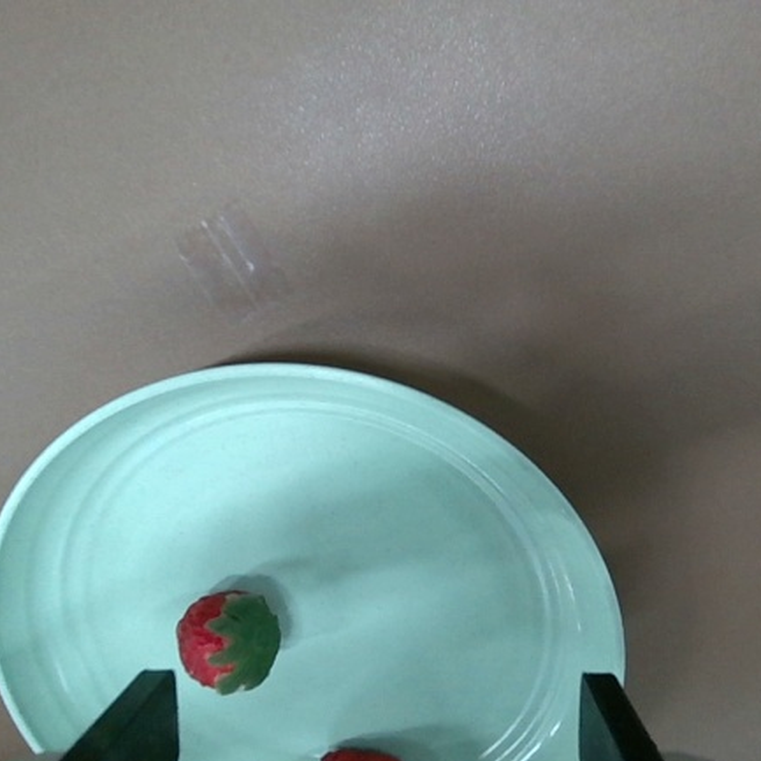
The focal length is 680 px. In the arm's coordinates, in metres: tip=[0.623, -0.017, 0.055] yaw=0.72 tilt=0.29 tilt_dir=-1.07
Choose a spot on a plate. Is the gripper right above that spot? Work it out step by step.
Plate: pixel (385, 494)
Going straight down, the gripper lands at: (401, 562)
Gap right in the image ~ -0.004 m
Gap up in the image ~ 0.024 m
Image right, in the arm's axes = (cos(yaw), sin(yaw)) = (cos(0.72), sin(0.72)) = (0.752, 0.659)
Image up, in the arm's axes = (-sin(yaw), cos(yaw)) = (-0.659, 0.752)
Move = gap right * image right + gap up * image up = -0.004 * (0.752, 0.659) + 0.024 * (-0.659, 0.752) = (-0.019, 0.015) m
New position = tip + move = (0.623, -0.017) + (-0.019, 0.015) = (0.604, -0.002) m
Length of the move = sqrt((-0.019)**2 + 0.015**2) = 0.024 m
Lined up (within 0.02 m)? 0.024 >= 0.02, so no
